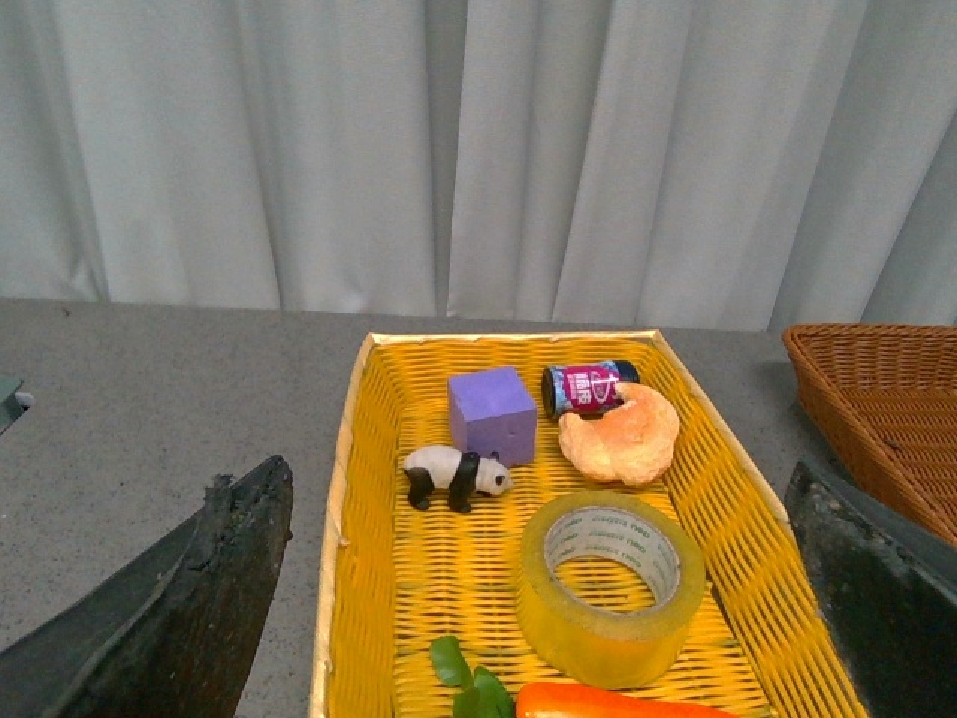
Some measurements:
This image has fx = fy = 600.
Prompt: how much further forward from the gripper tips to the yellow tray seen at (361, 495)
[mm]
Response: ~226 millimeters.

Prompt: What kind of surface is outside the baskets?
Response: A grey speckled surface

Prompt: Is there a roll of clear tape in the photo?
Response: Yes, there is a roll of clear tape.

Prompt: need to line up on the yellow tray seen at (361, 495), how much each way
[mm]
Response: Left: 88 millimeters, then down: 208 millimeters.

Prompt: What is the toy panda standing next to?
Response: The toy panda is next to a purple block.

